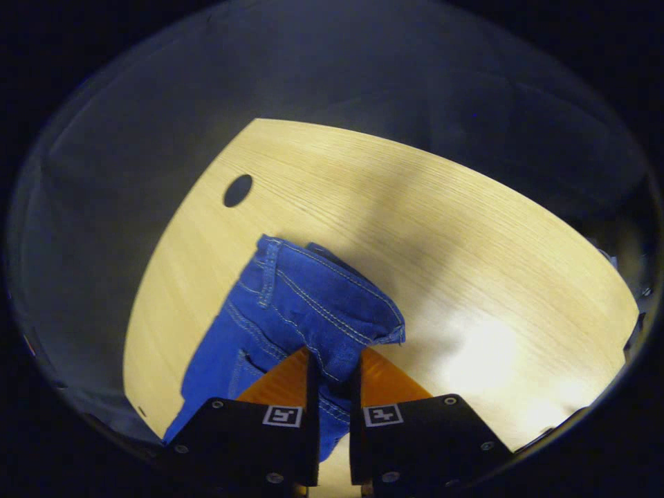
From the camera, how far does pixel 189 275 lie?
0.848 feet

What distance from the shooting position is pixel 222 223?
0.262 m

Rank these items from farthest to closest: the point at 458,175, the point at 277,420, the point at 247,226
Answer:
1. the point at 247,226
2. the point at 458,175
3. the point at 277,420

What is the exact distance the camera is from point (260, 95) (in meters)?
0.295

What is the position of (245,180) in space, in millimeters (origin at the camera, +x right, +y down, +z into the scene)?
(-117, -107, 274)

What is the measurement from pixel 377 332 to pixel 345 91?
0.460 metres

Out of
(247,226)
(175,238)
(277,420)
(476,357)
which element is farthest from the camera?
(175,238)

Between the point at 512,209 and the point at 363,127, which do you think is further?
the point at 363,127

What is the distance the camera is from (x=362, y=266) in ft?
0.584

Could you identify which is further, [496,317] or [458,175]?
[458,175]

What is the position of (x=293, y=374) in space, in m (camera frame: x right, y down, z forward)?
(-0.020, 0.076, 0.100)

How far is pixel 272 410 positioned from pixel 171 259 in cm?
33.5

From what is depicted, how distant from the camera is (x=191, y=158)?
296mm

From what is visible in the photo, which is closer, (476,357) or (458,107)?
(476,357)

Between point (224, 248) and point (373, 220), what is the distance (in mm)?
176

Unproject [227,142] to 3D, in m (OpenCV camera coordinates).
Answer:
(-0.192, -0.225, 0.334)

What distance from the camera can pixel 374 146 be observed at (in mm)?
218

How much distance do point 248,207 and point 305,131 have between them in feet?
0.479

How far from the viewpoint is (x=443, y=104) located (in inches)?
14.05

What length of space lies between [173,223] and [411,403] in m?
0.429

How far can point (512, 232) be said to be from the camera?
141 millimetres

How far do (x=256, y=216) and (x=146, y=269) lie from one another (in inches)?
12.19

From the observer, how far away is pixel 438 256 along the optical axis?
159mm
